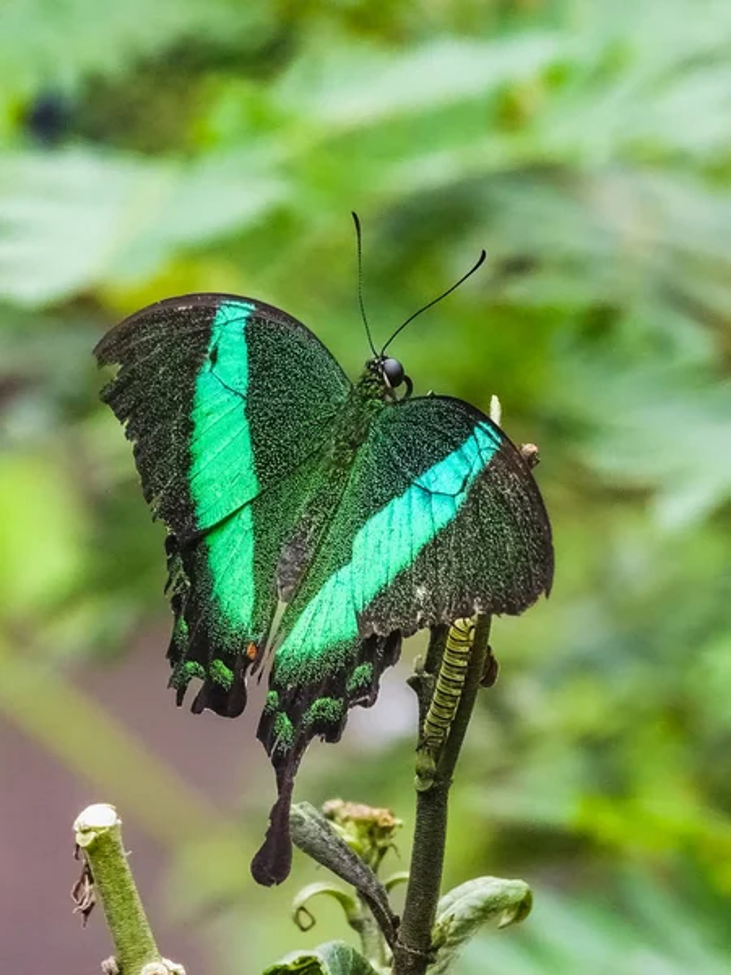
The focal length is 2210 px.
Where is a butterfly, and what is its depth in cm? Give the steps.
Pixel: (309, 517)
Endpoints: (192, 298), (392, 663)
Size in the image = √((392 − 192)² + (663 − 298)²) = 416 px
Actual size ≈ 5.6 cm
Distance from the camera = focal length × actual size / size in the image = 2210 × 5.6 / 416 = 29.8 cm
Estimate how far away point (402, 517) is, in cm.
28.2
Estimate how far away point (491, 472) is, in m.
0.267
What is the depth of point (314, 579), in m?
0.287
